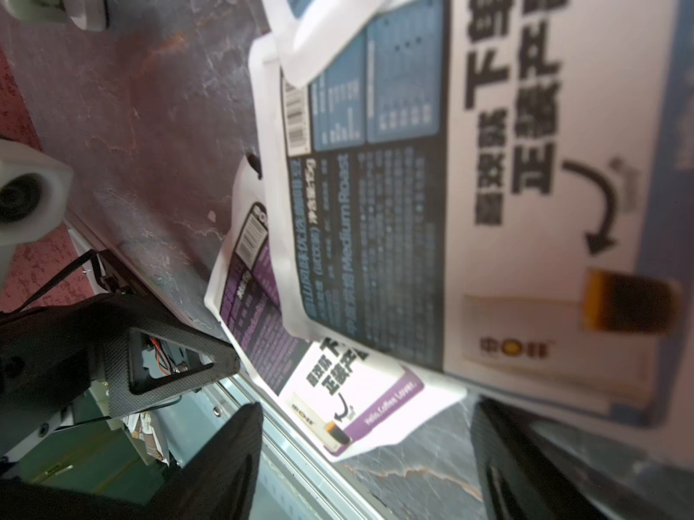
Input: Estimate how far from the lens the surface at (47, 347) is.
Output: 5.7 inches.
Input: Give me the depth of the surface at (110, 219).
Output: 12.2 inches.
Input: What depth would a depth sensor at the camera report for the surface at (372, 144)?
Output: 2.8 inches.
